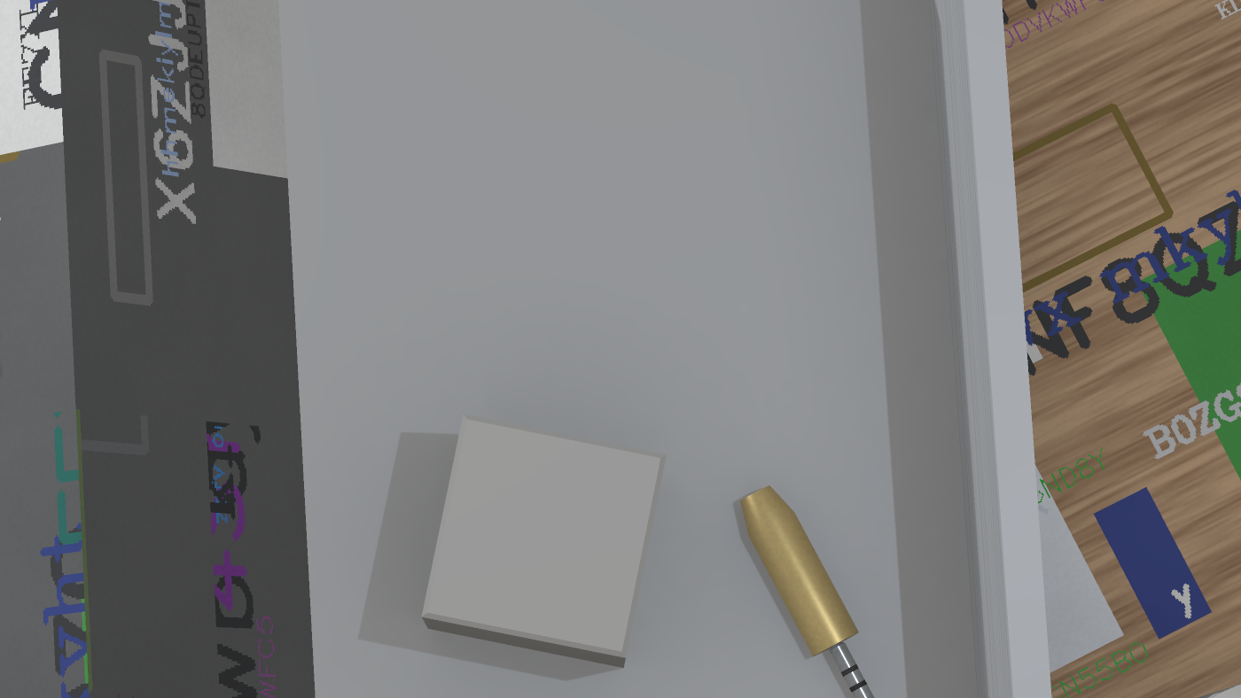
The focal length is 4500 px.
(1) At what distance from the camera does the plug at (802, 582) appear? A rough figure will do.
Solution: approximately 887 mm
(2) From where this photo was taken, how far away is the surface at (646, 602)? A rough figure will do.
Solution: approximately 897 mm
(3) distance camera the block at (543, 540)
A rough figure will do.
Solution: approximately 858 mm
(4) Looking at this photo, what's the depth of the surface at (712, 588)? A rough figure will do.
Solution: approximately 897 mm
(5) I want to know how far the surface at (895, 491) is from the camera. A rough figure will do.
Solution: approximately 900 mm
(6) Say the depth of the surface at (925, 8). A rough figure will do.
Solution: approximately 912 mm
